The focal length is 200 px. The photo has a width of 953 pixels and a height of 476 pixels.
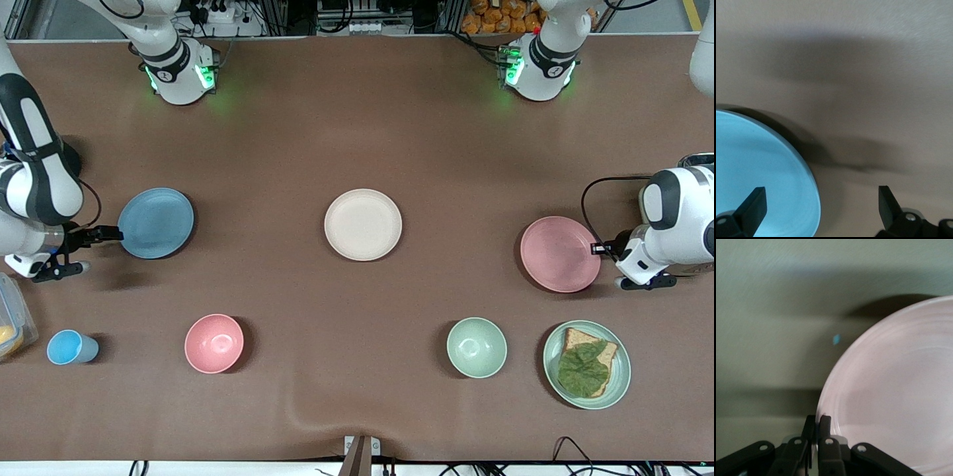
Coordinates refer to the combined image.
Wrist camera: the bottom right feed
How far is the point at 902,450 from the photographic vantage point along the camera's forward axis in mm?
197

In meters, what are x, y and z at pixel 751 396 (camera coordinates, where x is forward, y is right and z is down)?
(0.167, -0.072, 0.034)

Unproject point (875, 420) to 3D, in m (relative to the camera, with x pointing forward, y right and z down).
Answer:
(0.183, 0.039, 0.059)

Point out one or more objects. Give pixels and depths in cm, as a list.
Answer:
- pink plate [909,398]: 17.8 cm

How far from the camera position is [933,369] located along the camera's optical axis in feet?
0.55

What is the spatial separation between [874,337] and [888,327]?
1.3 cm

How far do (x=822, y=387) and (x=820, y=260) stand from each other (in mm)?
99

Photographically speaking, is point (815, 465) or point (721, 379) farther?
point (815, 465)

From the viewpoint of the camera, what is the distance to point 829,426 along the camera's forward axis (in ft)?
0.47

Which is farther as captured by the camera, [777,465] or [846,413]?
[846,413]

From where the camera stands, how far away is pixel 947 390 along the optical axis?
177mm

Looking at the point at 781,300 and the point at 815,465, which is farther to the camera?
the point at 815,465

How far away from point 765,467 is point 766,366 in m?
0.08

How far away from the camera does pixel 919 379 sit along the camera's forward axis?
17.1 cm

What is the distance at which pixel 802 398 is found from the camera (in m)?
0.17

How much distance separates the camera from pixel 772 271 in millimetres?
132

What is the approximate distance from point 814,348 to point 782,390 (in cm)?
4.7

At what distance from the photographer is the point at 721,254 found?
12.7 centimetres
